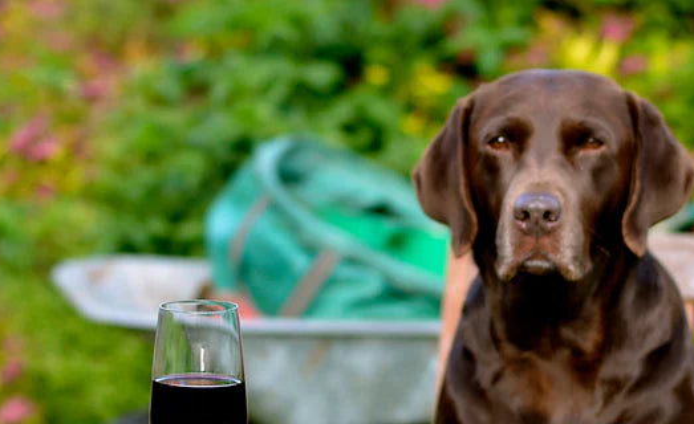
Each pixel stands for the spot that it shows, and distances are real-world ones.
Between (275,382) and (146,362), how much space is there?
1.40m

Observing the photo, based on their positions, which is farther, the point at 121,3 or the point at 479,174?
the point at 121,3

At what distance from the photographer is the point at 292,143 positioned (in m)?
4.25

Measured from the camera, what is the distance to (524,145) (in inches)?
96.7

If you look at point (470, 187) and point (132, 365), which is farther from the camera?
point (132, 365)

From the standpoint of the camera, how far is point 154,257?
4730mm

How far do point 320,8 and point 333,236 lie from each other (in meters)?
1.37

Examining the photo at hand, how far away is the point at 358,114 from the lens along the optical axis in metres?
5.02

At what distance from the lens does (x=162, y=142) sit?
506 cm

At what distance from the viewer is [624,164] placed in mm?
2454

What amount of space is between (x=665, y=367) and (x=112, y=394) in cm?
275

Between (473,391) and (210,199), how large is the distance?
273cm

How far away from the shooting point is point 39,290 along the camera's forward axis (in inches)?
211

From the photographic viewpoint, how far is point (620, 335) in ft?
7.83

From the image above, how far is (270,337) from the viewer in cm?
345

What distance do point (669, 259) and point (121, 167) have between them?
2.90 metres

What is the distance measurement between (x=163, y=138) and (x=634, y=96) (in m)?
2.78

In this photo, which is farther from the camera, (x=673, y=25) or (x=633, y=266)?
(x=673, y=25)

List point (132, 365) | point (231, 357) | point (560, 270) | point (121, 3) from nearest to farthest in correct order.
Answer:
point (231, 357) → point (560, 270) → point (132, 365) → point (121, 3)

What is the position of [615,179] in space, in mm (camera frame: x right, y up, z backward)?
(437, 53, -2438)

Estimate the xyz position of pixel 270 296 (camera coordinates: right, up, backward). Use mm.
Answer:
(-209, -229, -4029)

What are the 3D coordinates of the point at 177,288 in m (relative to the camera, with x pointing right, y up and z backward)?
(-0.51, -0.23, -4.42)

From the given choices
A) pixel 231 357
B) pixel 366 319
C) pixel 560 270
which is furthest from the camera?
pixel 366 319
